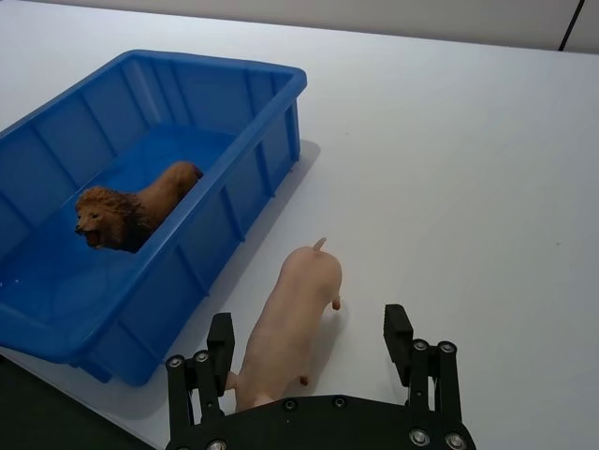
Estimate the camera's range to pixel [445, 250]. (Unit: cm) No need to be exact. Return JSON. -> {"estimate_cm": 25}
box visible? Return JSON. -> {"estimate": true}
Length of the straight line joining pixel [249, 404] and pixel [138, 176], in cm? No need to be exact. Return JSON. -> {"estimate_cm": 23}
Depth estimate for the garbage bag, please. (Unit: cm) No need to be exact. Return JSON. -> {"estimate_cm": null}
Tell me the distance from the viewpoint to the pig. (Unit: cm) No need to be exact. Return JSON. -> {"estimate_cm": 18}
